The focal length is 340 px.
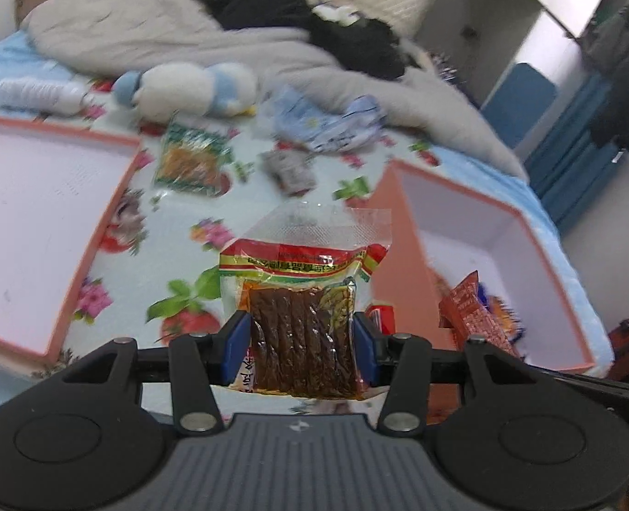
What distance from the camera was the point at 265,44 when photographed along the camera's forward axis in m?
0.677

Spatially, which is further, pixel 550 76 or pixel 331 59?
pixel 550 76

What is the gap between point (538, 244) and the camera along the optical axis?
51.7cm

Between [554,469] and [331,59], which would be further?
[331,59]

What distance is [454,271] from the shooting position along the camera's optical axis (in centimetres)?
56.5

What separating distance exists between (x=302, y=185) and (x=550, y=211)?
7.553 ft

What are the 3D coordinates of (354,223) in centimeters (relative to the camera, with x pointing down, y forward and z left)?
(-1.6, 17.5, -2.0)

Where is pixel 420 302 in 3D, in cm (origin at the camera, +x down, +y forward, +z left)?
(5.0, 34.8, -11.1)

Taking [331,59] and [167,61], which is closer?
[167,61]

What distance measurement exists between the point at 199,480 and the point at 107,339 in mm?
313

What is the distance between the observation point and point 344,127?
62.6 centimetres

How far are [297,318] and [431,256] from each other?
472mm

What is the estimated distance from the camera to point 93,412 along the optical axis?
55 mm

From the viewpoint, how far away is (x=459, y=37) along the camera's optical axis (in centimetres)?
178.9

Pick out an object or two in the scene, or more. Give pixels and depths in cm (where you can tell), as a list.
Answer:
- crumpled blue-white wrapper (325, 123): 65.3 cm
- empty shallow pink box lid (85, 245)
- plush toy (191, 88): 47.3 cm
- grey packet (290, 169): 52.2 cm
- white bottle (41, 93): 41.1 cm
- green packet (191, 158): 47.5 cm

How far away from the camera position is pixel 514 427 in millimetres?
54

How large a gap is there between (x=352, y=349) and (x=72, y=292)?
289 millimetres

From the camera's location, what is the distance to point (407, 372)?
0.083 meters
